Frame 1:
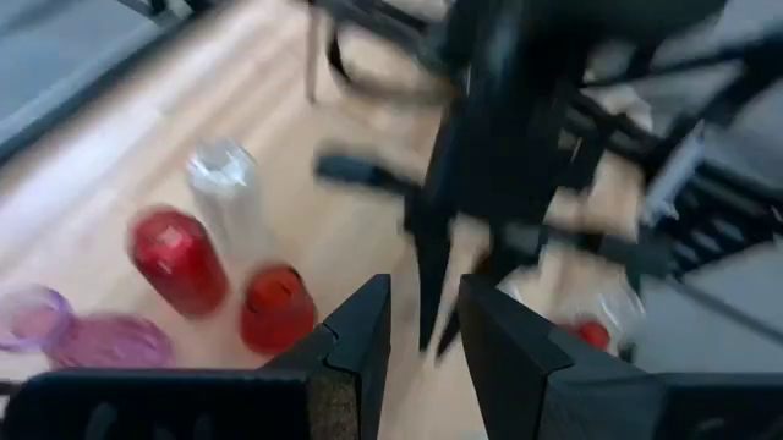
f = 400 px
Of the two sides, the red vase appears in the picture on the left.
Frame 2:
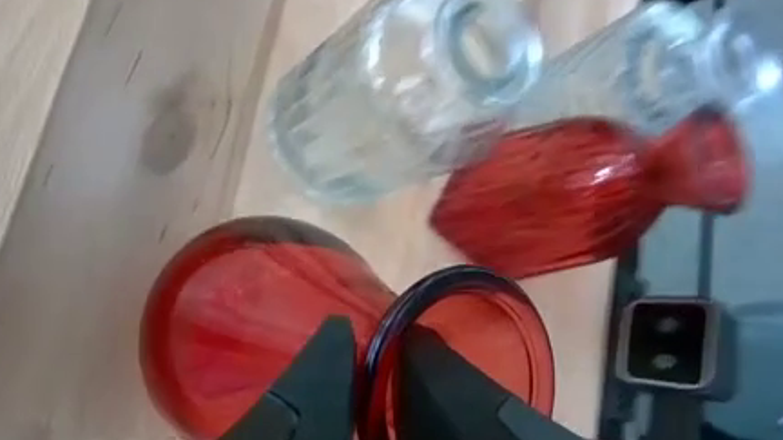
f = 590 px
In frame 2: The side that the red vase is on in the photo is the right.
